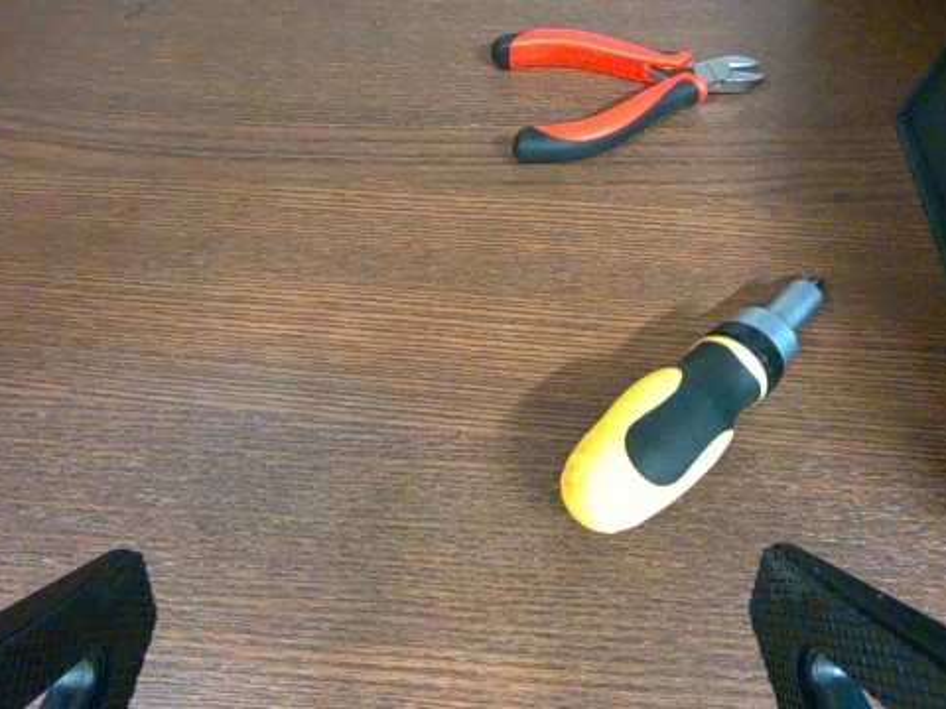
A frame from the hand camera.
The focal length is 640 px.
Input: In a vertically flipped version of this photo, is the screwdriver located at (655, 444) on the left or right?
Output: right
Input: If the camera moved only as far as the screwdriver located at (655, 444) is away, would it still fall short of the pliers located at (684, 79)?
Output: yes
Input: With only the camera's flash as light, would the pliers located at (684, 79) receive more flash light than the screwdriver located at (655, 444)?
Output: no
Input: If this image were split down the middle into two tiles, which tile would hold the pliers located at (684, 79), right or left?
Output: right
